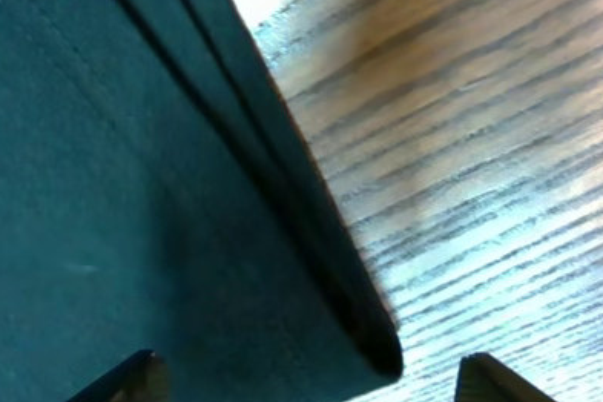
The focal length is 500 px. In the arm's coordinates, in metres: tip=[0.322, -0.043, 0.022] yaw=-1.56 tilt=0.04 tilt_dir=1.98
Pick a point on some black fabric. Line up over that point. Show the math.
Black fabric: at (80, 218)
Spot straight below the gripper: (314, 286)
Offset right in the image ~ -0.056 m
Offset up in the image ~ 0.017 m
Image right, in the arm's axes = (cos(yaw), sin(yaw)) = (cos(-1.56), sin(-1.56)) = (0.011, -1.000)
Image up, in the arm's axes = (-sin(yaw), cos(yaw)) = (1.000, 0.011)
Move = offset right * image right + offset up * image up = -0.056 * (0.011, -1.000) + 0.017 * (1.000, 0.011) = (0.016, 0.056) m
Goal = tip + move = (0.322, -0.043) + (0.016, 0.056) = (0.338, 0.013) m
Distance to move = sqrt(0.016**2 + 0.056**2) = 0.058 m
Lined up before the move (within 0.02 m)? 0.058 >= 0.02, so no
